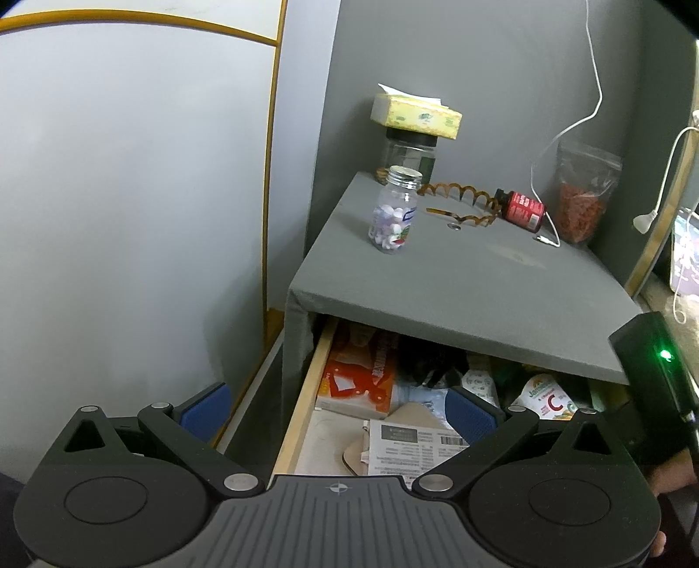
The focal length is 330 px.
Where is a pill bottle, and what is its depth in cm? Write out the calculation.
Pixel: (396, 204)
Endpoints: (376, 204), (414, 215)
Size in the image = √((414 − 376)² + (215 − 204)²) = 40 px
Actual size ≈ 3.9 cm
Distance = focal length × actual size ÷ size in the image = 330 × 3.9 ÷ 40 = 32.2 cm
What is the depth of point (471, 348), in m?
0.260
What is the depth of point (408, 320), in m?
0.259
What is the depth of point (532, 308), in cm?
30.9
